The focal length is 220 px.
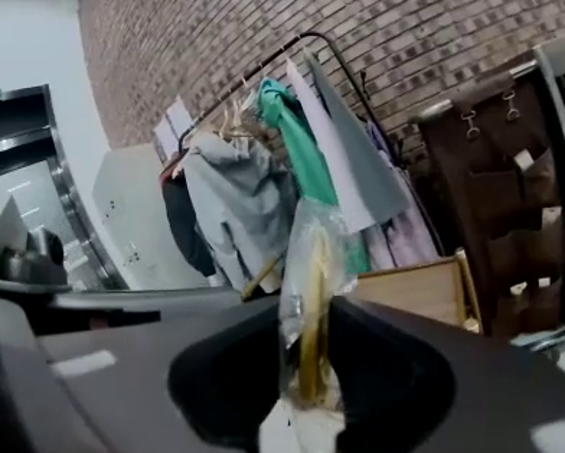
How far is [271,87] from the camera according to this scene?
0.60 meters

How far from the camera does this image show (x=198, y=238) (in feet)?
3.54

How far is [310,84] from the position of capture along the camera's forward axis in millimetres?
535

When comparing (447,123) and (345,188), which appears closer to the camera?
(447,123)

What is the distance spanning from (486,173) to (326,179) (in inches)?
16.49

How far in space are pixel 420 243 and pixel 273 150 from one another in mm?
861

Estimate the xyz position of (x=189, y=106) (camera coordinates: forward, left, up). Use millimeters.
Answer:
(1267, 636, 758)

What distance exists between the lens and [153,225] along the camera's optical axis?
151.4cm

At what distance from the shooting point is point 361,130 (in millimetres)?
477

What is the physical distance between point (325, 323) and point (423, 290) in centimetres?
51.9

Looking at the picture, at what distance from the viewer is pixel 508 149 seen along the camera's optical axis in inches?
12.00

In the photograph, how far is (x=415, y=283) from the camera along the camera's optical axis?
518 millimetres

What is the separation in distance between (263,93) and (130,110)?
1.74 m

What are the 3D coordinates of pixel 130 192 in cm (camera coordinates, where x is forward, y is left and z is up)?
(144.0, 109.9, 20.6)

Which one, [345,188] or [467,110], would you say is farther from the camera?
[345,188]

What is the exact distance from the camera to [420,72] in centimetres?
63.2

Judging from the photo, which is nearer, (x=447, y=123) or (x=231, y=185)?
(x=447, y=123)

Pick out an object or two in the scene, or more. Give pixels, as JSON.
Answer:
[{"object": "slipper", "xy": [307, 256]}]
